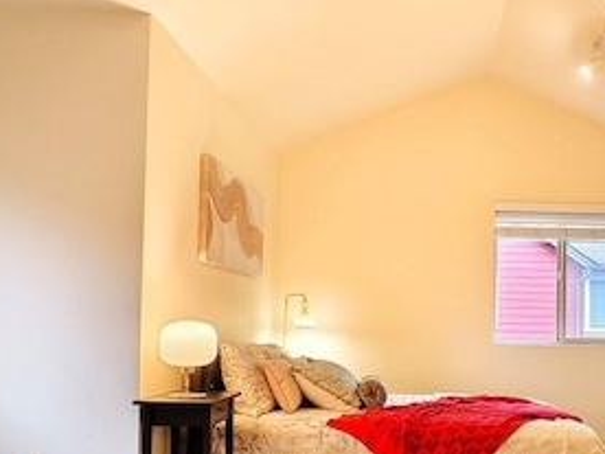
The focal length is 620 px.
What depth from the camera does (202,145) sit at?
384 centimetres

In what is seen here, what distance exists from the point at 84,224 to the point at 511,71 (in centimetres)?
359

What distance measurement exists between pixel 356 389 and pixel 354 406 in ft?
0.50

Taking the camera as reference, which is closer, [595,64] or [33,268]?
[33,268]

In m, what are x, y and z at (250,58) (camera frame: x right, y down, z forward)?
(-0.25, -0.95, 3.90)

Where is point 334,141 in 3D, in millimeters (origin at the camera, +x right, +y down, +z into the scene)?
(322, -712, 5526)

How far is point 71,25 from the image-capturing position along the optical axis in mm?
3293

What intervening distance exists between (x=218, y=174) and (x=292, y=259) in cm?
166

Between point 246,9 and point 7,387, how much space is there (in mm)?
2131

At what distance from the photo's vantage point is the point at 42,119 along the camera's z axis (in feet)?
10.7

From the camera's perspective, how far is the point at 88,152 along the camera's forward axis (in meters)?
3.19

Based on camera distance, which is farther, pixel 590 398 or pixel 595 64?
pixel 590 398

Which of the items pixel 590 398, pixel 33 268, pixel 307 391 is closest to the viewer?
pixel 33 268

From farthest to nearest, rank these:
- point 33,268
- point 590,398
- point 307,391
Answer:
point 590,398, point 307,391, point 33,268

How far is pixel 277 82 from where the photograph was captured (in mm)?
4335

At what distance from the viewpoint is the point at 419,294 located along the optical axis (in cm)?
515

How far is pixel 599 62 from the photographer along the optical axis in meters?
3.95

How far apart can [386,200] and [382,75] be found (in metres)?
1.07

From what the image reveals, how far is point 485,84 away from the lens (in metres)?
5.39

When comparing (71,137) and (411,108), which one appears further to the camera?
(411,108)

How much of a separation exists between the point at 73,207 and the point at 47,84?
22.8 inches

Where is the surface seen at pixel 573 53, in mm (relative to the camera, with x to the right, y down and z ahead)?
(1947, -1238, 4318)

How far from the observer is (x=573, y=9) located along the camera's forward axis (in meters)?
3.79
